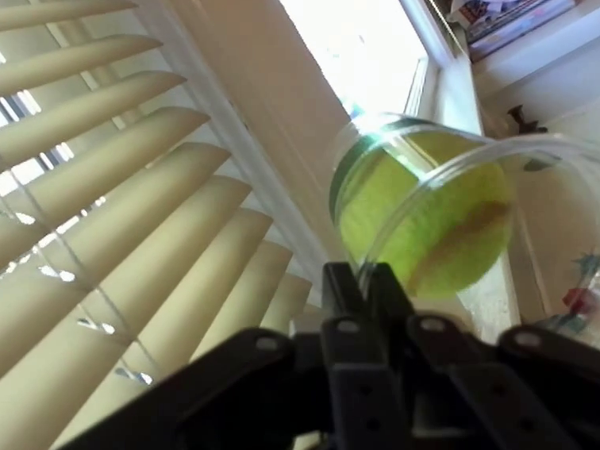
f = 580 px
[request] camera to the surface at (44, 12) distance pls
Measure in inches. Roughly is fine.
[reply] 8 inches
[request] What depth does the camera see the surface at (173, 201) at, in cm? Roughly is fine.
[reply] 22 centimeters
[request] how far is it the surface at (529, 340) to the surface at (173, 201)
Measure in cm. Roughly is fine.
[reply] 14 centimeters
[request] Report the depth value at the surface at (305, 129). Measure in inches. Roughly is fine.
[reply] 13 inches
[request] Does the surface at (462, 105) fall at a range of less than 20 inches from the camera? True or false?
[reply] false
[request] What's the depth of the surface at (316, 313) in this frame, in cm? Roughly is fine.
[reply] 30 centimeters
